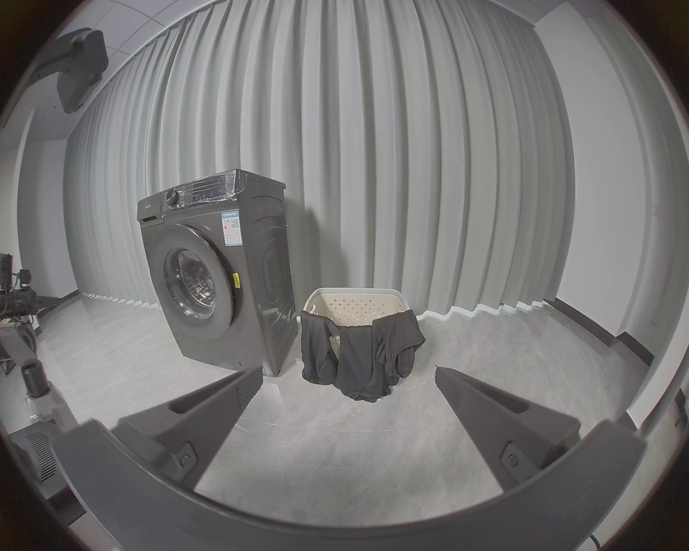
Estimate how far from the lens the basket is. 85.0 cm
